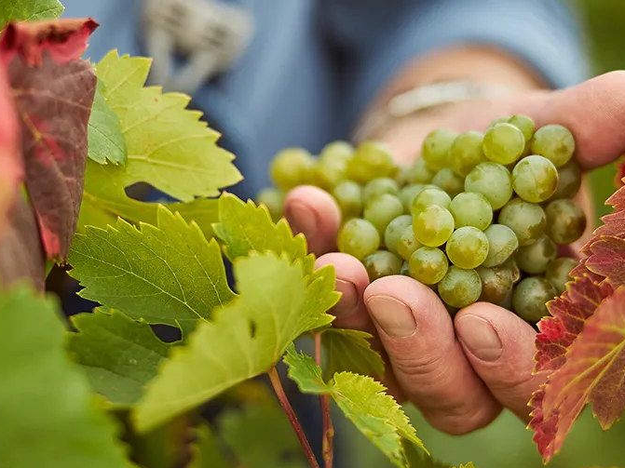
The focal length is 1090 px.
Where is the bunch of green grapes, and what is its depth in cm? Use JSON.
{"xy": [455, 209], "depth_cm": 39.2}
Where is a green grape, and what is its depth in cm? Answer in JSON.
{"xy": [523, 220], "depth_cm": 39.5}
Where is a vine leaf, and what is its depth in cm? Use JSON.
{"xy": [51, 119], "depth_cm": 30.4}
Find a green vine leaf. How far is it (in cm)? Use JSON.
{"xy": [240, 335], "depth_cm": 30.1}
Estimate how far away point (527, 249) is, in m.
0.41
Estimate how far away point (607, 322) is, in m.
0.32
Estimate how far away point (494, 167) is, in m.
0.40
